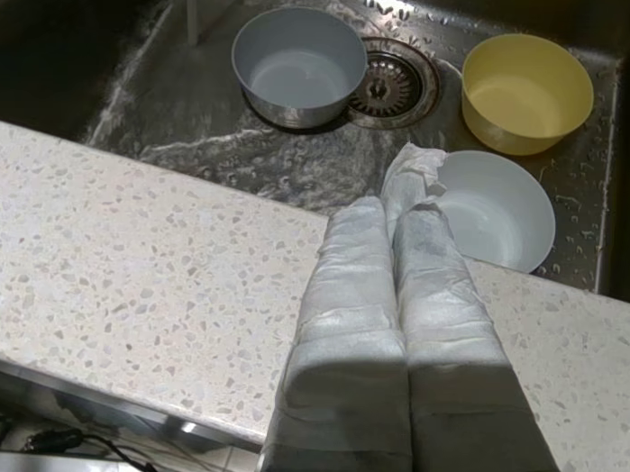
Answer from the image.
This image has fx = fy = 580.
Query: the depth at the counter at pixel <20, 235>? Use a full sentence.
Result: In camera coordinates, the counter at pixel <20, 235> has a depth of 24.0 cm.
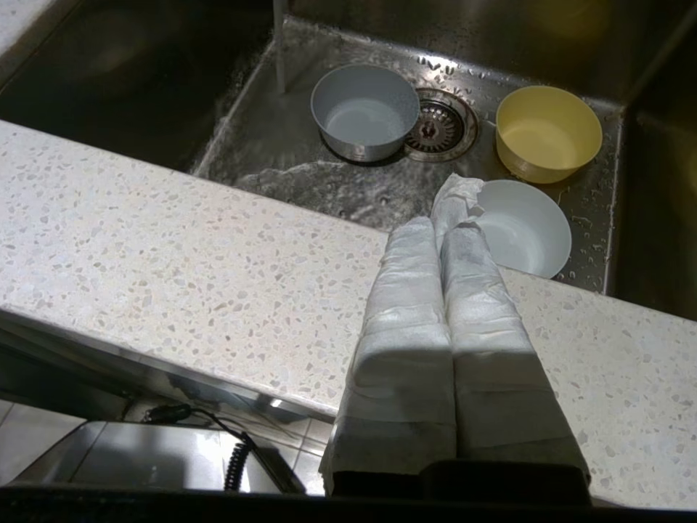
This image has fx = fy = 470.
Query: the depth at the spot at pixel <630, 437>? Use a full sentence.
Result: In camera coordinates, the spot at pixel <630, 437> has a depth of 19.6 cm.
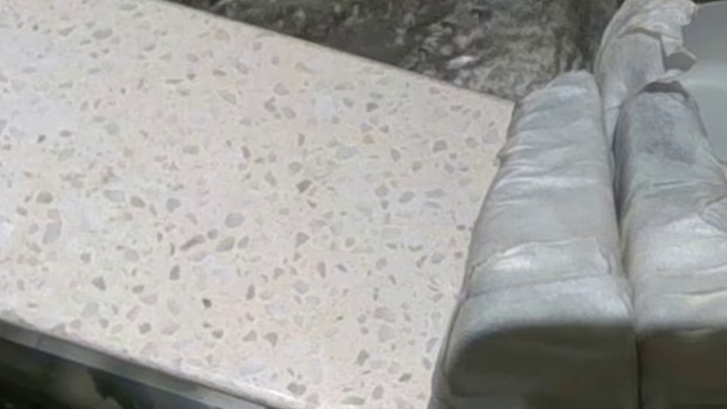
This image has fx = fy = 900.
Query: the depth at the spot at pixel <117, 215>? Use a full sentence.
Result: In camera coordinates, the spot at pixel <117, 215> has a depth of 24.1 cm.
